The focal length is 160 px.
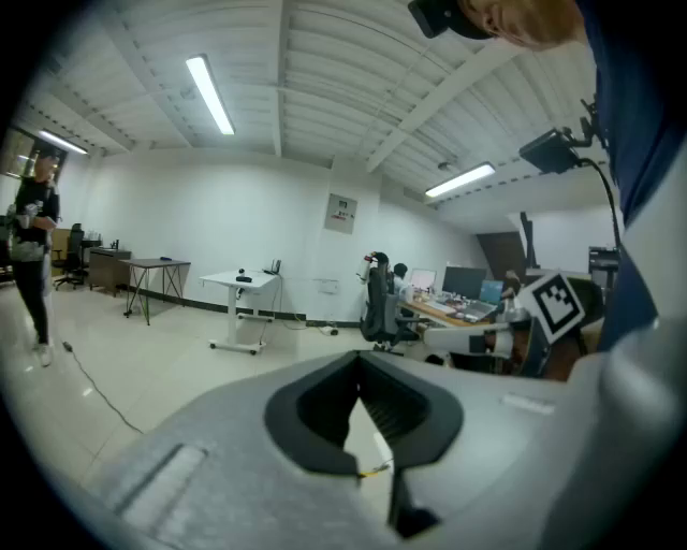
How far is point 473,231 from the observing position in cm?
354.2

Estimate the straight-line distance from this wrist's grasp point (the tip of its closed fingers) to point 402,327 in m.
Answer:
1.443

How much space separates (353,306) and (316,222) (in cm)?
145.8

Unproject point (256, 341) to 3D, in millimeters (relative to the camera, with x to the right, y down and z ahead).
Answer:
(-1070, 786, 1627)

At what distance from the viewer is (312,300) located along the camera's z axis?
7.677 ft

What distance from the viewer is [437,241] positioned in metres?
3.313

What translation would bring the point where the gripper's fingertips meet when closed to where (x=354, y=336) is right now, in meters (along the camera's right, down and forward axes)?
(0.075, 0.873, 2.131)

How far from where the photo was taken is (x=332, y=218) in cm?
230.8

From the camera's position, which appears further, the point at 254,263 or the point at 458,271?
the point at 254,263

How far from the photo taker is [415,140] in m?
1.673

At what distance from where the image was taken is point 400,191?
113.70 inches

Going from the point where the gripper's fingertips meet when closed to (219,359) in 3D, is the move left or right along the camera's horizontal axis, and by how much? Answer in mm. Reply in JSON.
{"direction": "left", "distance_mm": 1202}

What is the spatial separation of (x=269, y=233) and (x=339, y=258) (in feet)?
3.673

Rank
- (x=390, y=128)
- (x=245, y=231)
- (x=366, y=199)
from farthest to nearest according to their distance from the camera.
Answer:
(x=366, y=199) > (x=245, y=231) > (x=390, y=128)

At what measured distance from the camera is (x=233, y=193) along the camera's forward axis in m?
1.979

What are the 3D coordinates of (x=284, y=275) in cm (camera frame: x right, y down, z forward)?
(-98.0, 4.1, 237.2)

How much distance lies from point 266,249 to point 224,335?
4.299ft

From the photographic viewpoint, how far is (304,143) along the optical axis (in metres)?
2.022

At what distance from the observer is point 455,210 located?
2.876m

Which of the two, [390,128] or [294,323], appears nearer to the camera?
[390,128]

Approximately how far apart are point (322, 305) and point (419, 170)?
2711mm

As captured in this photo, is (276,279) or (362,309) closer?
(276,279)

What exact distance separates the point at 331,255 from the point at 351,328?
1216 millimetres

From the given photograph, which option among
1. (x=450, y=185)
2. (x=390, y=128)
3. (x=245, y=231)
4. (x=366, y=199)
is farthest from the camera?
(x=366, y=199)

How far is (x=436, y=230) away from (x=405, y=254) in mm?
1062

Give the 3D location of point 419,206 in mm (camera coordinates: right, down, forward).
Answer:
(1458, -1378, 3070)

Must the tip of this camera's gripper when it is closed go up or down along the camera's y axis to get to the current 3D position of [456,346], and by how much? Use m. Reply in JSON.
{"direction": "down", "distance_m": 0.027}
